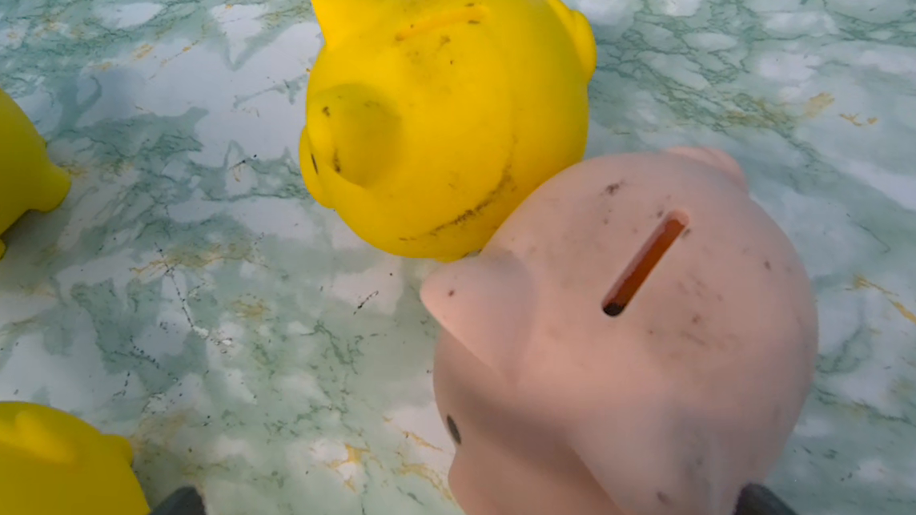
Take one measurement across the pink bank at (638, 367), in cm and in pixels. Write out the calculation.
Physical size ≈ 9.6 cm
Endpoints: (434, 394), (817, 345)
Size in pixels = √((817 − 434)² + (394 − 345)²) = 386 px
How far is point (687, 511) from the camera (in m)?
0.101
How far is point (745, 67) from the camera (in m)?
0.260
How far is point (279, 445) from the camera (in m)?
0.233
